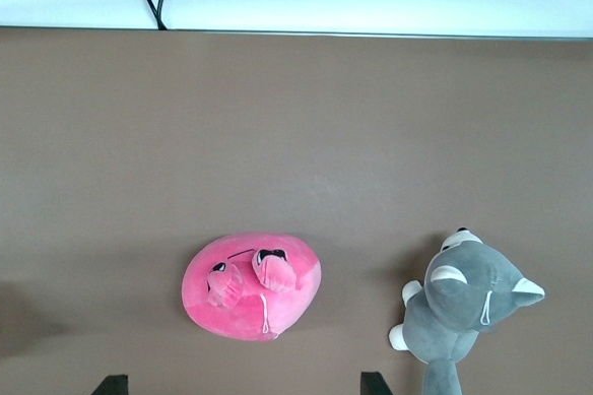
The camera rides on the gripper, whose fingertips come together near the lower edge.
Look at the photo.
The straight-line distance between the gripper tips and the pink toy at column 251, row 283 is 29.3 centimetres.
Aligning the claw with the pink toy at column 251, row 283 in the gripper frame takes 0.9 centimetres left and 2.8 centimetres down.
